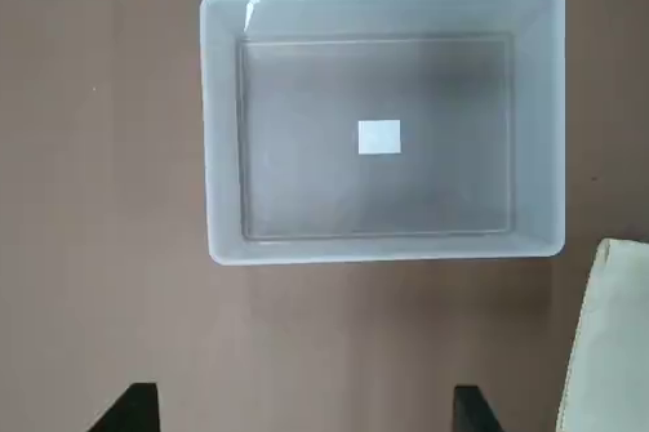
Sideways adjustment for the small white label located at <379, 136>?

Right: 2.0 in

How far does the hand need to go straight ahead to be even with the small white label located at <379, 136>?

16.1 in

